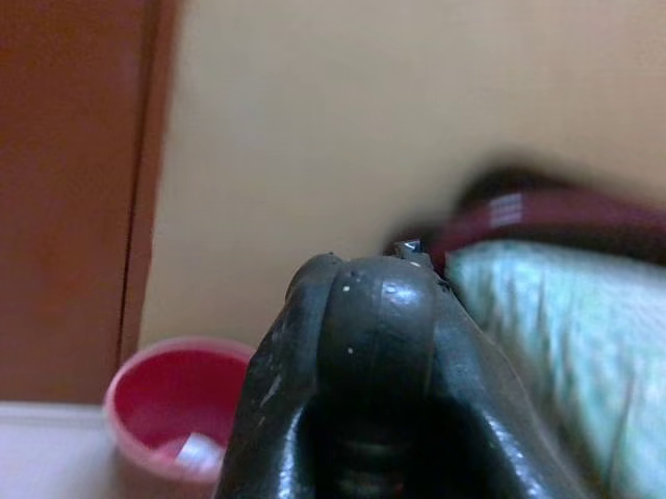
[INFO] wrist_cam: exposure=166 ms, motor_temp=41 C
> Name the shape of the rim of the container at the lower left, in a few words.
Round, like a circle
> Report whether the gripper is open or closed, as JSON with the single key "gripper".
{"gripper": "closed"}
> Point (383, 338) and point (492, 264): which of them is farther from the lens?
point (492, 264)
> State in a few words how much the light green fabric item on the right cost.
Can't tell from the photo
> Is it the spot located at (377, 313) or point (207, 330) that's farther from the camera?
point (207, 330)
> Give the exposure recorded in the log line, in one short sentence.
The logged exposure is 166 ms.
